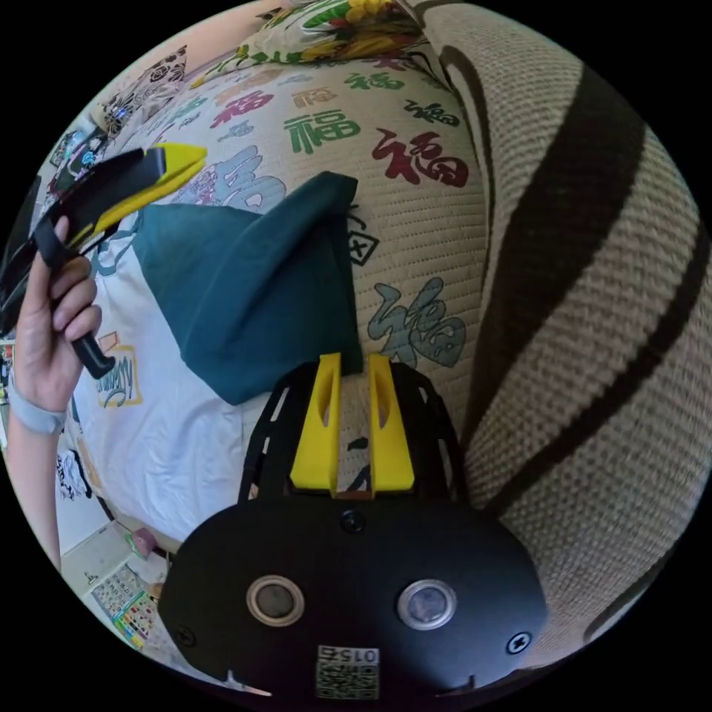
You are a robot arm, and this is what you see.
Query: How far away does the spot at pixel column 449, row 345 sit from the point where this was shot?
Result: Maybe 20.0 cm.
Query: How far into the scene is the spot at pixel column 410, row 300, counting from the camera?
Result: The depth is 19.9 cm.
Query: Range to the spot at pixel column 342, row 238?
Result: Estimated at 19.6 cm.
